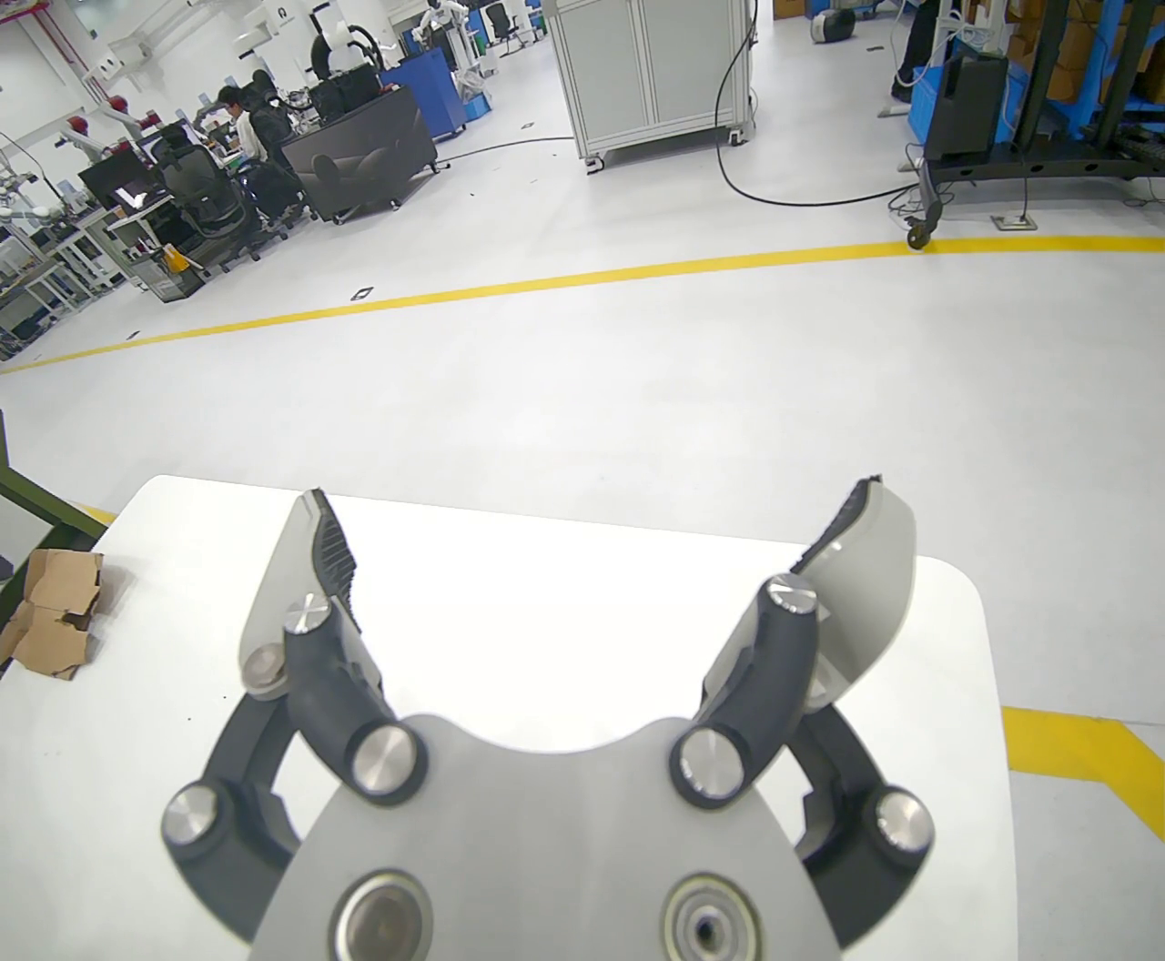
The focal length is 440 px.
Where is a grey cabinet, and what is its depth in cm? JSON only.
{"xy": [649, 68], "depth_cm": 208.0}
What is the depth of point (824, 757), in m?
0.073
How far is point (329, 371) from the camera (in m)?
1.938
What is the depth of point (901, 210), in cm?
153.9
